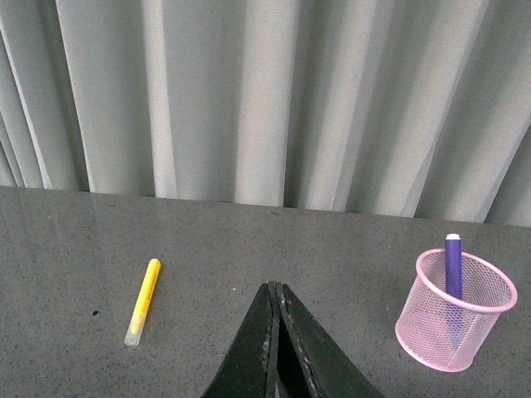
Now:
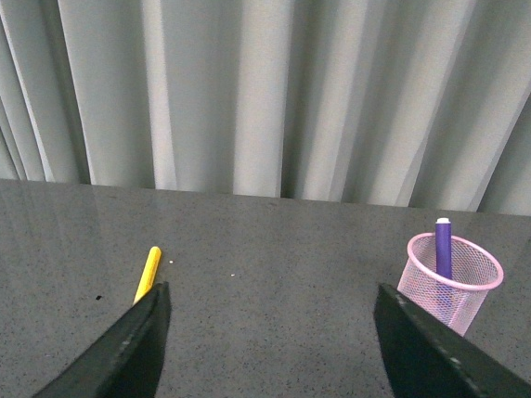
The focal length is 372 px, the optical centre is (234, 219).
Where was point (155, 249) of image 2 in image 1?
[154, 261]
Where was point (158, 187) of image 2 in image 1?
[158, 196]
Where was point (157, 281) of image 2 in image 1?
[156, 295]
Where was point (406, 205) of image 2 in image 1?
[411, 215]
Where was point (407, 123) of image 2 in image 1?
[414, 133]
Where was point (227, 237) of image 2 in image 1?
[229, 248]
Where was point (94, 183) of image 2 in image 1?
[93, 190]
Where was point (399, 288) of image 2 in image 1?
[406, 306]
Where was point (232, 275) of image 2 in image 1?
[233, 289]
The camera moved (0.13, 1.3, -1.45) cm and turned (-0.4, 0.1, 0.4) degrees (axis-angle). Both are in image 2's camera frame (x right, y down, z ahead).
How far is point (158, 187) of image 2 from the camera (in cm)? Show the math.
In image 1: (158, 196)
Lens distortion: small
Without the rotation = (158, 196) rotated by (0.4, -0.1, -0.4) degrees = (157, 194)
Disparity in y = 194 - 187 = 7 px, too small to triangulate
Estimated depth ≈ 70.7 cm
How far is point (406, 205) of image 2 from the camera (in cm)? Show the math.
In image 1: (411, 215)
Lens distortion: small
Without the rotation = (411, 215) rotated by (0.4, -0.1, -0.4) degrees = (410, 211)
Disparity in y = 211 - 205 = 6 px, too small to triangulate
Estimated depth ≈ 67.9 cm
